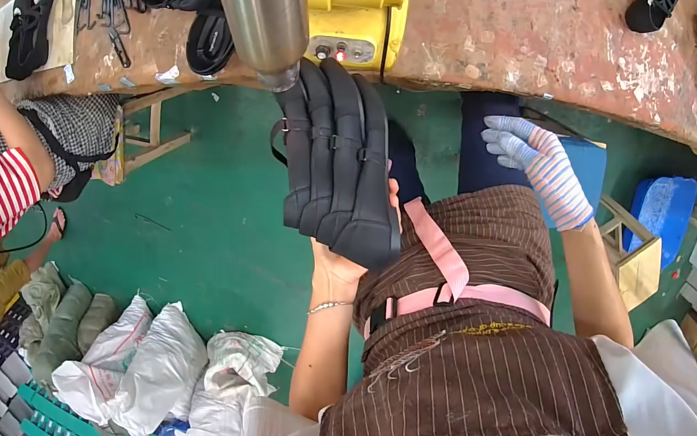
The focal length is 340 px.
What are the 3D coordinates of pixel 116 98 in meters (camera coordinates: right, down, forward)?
(-0.627, -0.311, 0.715)

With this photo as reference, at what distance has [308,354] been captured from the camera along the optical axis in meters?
0.389

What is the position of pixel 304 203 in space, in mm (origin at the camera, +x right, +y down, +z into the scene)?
(-44, -14, 334)

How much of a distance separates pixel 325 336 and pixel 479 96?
659 millimetres

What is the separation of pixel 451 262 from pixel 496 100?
0.522 meters

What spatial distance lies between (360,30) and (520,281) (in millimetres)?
414

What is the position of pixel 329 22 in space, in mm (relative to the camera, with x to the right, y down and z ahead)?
(-30, -278, 429)

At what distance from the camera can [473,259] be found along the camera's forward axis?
0.421 meters

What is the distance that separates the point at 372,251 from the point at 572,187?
0.224m

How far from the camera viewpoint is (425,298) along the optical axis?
0.405m

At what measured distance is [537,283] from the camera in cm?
40.4

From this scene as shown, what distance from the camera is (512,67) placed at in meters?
0.506

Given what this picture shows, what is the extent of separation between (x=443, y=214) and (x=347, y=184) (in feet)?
0.842

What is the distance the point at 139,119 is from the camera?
129.4 centimetres

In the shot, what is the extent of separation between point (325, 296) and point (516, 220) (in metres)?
0.320

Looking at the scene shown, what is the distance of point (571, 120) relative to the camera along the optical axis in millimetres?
1155

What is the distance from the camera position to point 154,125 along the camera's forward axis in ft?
3.322

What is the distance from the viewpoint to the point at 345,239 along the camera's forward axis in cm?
34.7

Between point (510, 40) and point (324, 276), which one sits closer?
point (324, 276)
